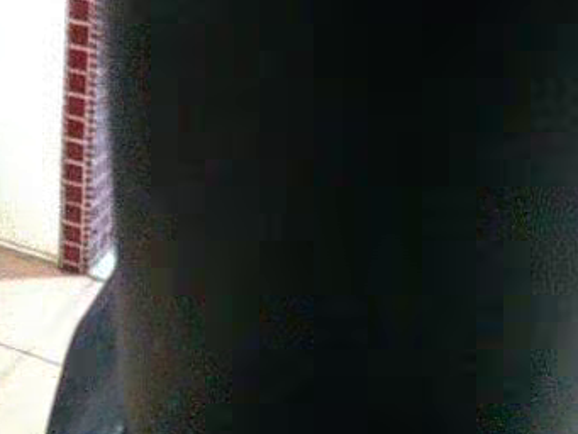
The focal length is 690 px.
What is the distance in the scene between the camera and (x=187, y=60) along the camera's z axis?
6.4cm

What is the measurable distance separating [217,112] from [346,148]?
0.041ft

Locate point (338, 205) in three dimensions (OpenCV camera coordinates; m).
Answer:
(0.005, -0.001, 0.067)

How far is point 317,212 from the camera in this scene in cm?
6.7

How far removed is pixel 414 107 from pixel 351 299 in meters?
0.020

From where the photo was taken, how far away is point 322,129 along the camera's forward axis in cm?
6.4

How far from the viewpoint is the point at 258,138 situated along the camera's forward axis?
0.065 m

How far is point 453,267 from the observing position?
0.228ft

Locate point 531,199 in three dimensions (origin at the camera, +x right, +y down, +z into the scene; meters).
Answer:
(0.022, -0.002, 0.068)

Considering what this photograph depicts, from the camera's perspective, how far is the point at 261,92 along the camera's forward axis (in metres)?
0.064

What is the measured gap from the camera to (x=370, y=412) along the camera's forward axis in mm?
76

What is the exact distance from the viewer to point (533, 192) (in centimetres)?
6.8

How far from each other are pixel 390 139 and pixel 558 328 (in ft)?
0.092

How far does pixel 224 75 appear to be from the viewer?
64mm

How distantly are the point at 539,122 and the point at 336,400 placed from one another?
3.4 cm

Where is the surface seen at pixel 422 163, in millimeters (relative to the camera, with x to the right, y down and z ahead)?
(12, -5, 66)
